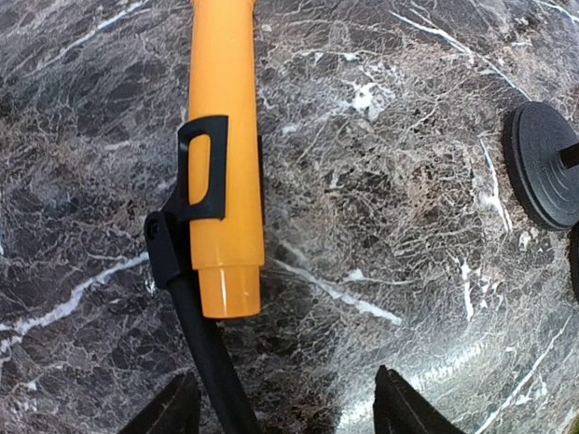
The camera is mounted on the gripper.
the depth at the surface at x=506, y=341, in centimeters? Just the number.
18.5
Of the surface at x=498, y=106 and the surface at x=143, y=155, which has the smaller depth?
surface at x=143, y=155
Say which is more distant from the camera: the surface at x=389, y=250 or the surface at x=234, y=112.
surface at x=389, y=250
